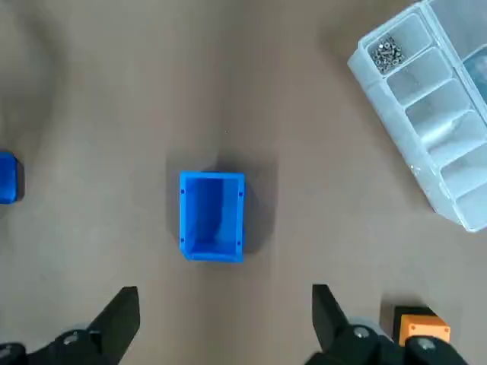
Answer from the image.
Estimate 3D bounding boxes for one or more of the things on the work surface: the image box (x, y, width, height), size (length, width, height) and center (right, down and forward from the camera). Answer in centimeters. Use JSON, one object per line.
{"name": "blue plastic part", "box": [180, 172, 65, 90], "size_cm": [17.2, 11.4, 7.6], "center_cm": [-5.4, 6.4, 55.8]}

